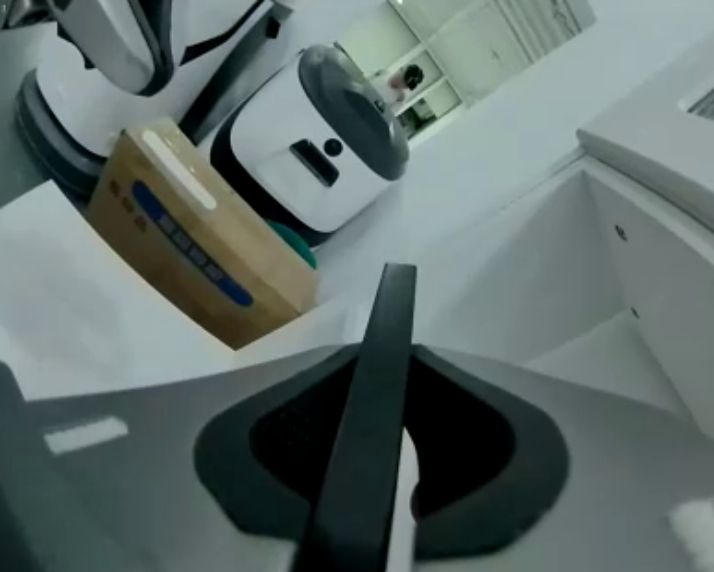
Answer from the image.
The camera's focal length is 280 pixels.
**Could you tell me how far apart the point at <631, 74> and the point at <535, 8> really are? Use millimeters.**
1771mm

**What is the depth value of the point at <535, 8>? Use millimeters.**
1188mm

**What's the additional depth of the point at <432, 78> compared with the point at <646, 202>? Use millimeters.**
4311mm

